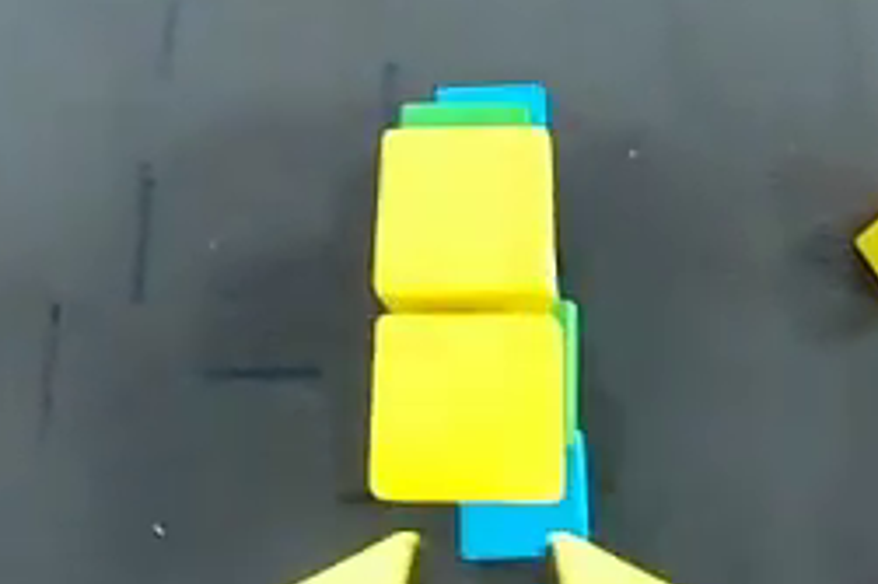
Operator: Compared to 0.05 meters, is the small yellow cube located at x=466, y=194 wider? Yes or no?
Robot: no
